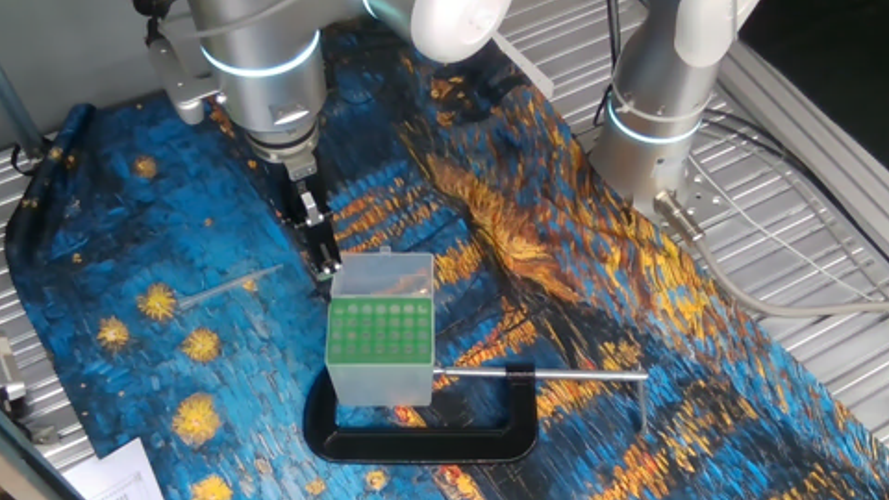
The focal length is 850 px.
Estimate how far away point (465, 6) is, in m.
0.64
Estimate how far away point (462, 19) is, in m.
0.65
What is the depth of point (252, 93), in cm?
72.7
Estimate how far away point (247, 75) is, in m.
0.72
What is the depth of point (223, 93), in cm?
74.6
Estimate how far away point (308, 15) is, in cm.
69.7
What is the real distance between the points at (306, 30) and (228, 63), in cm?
6.9
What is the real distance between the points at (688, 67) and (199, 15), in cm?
57.9
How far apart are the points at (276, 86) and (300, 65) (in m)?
0.03
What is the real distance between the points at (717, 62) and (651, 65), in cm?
7.9
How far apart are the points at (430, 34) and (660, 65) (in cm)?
45.0
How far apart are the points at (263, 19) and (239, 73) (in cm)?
7.3
